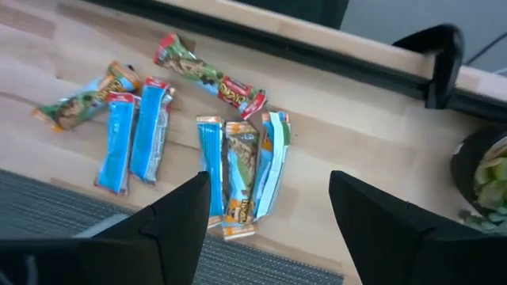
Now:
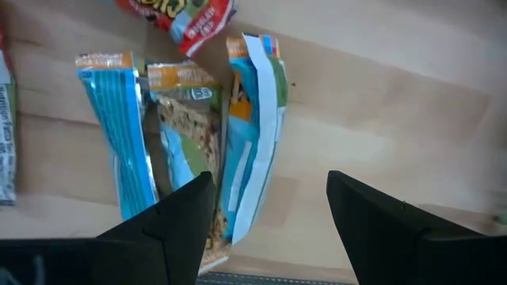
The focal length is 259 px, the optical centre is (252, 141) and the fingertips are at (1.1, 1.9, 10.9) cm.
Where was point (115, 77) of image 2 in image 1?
[212, 127]
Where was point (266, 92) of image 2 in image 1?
[278, 137]
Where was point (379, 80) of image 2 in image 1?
[344, 136]
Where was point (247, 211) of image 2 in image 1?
[266, 201]
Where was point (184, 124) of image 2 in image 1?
[239, 150]
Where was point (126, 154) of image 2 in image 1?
[211, 163]
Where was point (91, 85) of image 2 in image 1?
[202, 129]
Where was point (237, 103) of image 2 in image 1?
[265, 142]
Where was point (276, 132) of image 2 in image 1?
[282, 158]
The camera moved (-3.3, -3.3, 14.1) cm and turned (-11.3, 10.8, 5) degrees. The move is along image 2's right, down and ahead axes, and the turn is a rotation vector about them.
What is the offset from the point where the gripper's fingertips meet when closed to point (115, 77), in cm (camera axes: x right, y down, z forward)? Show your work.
In image 1: (212, 127)
Lens distortion: small
With the camera's turn undone = (212, 127) rotated by (11.3, -10.8, -5) degrees = (154, 79)
Disparity in x = 154 − 115 = 39 px
Pixels from centre = 154 − 252 = -98 px
Depth = (focal length × move right − pixels from centre × move ahead) ÷ disparity = (259 × (-3.3) − (-98) × 14.1) ÷ 39 = (-854.7 − (-1381.8)) ÷ 39 = 527.1 ÷ 39 = 13.5 cm
Right of the camera = (x − centre x) × depth ÷ focal length = (115 − 252) × 13.5 ÷ 259 = -7.1 cm
Down from the camera = (y − centre y) × depth ÷ focal length = (77 − 141) × 13.5 ÷ 259 = -3.3 cm
Offset = (right, down, depth) − fingertips = (-7.1, -3.3, 13.5) − (1.1, 1.9, 10.9) = (-8.2, -5.2, 2.6) cm
Between the fingers? no
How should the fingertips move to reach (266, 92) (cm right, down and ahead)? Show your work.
In image 1: (278, 137)
Lens distortion: small
With the camera's turn undone = (278, 137) rotated by (11.3, -10.8, -5) degrees = (226, 85)
Disparity in x = 226 − 266 = -40 px
Pixels from centre = 226 − 252 = -26 px
Depth = (focal length × move right − pixels from centre × move ahead) ÷ disparity = (259 × (-3.3) − (-26) × 14.1) ÷ (-40) = (-854.7 − (-366.6)) ÷ (-40) = -488.1 ÷ (-40) = 12.2 cm
Right of the camera = (x − centre x) × depth ÷ focal length = (266 − 252) × 12.2 ÷ 259 = 0.7 cm
Down from the camera = (y − centre y) × depth ÷ focal length = (92 − 141) × 12.2 ÷ 259 = -2.3 cm
Offset = (right, down, depth) − fingertips = (0.7, -2.3, 12.2) − (1.1, 1.9, 10.9) = (-0.4, -4.2, 1.3) cm
Between the fingers? no
